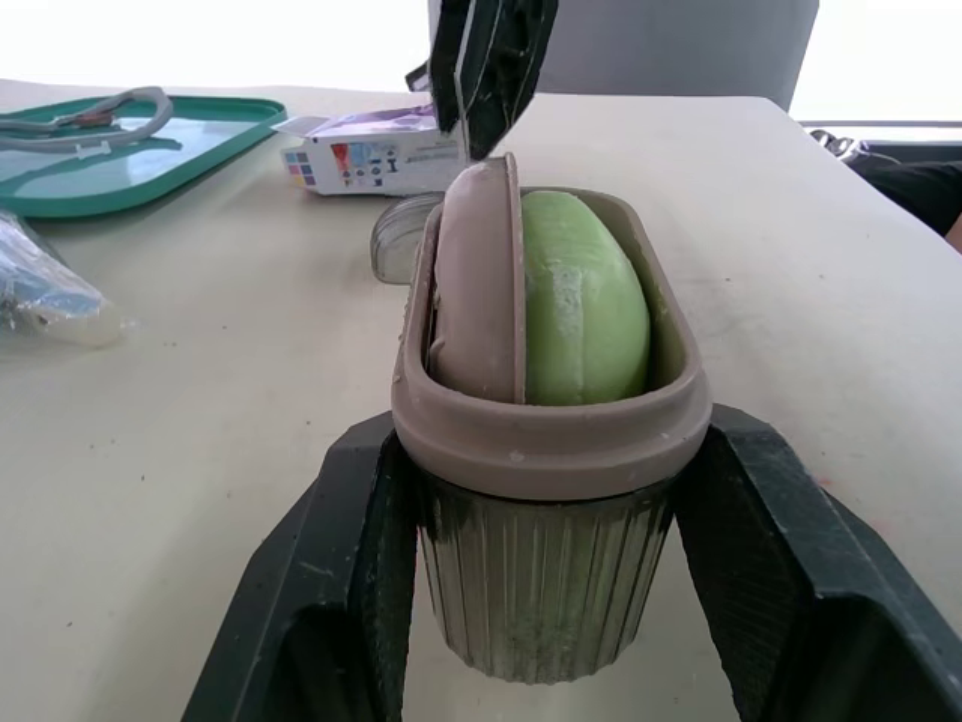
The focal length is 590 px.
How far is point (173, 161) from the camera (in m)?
0.398
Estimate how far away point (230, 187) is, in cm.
37.6
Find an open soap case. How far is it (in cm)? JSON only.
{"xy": [541, 588], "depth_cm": 8.2}
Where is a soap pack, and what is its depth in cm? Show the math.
Location: (378, 143)
Edge pixels: (364, 113), (379, 195)
Size in pixels = √((379 - 364)² + (195 - 113)²) = 83 px
Physical size ≈ 4.8 cm
Distance = focal length × physical size / size in pixels = 590 × 4.8 / 83 = 34.1 cm
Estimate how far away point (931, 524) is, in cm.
16.2
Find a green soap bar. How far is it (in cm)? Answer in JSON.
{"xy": [586, 301], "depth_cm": 7.6}
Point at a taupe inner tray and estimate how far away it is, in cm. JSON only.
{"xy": [478, 288], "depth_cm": 7.5}
